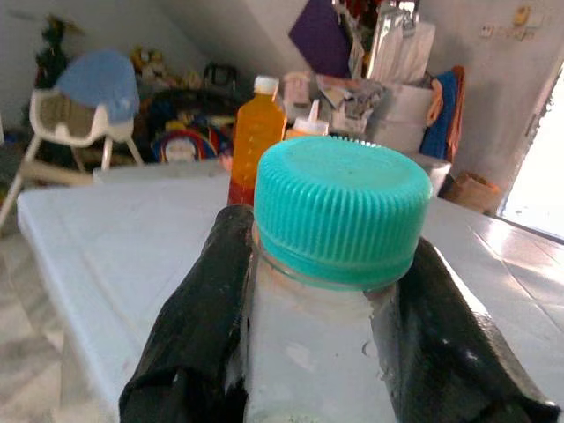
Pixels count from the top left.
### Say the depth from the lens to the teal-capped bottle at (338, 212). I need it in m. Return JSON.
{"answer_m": 0.058}

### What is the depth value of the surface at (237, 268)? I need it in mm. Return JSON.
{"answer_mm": 68}

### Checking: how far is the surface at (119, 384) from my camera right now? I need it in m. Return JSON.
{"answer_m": 0.240}

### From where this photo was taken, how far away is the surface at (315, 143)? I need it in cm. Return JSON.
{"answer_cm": 7.9}

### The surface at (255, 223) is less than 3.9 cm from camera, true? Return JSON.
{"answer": false}

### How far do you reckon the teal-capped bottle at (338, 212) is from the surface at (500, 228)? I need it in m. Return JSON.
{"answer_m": 0.766}

